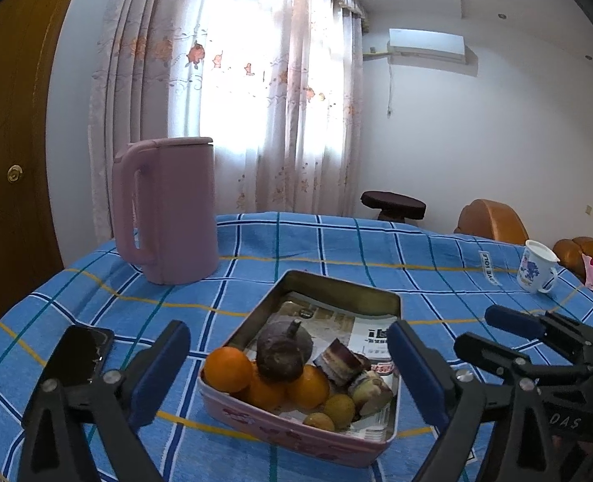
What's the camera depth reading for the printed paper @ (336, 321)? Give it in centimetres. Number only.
30.0
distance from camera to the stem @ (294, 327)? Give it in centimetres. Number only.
20.2
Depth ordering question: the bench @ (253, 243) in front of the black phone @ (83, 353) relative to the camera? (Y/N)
N.
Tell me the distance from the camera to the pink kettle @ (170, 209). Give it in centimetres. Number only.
31.6
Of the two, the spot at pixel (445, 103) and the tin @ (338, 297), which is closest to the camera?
tin @ (338, 297)
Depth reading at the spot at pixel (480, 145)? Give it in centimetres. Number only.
190.4
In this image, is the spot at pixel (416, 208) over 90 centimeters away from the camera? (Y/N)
Y.
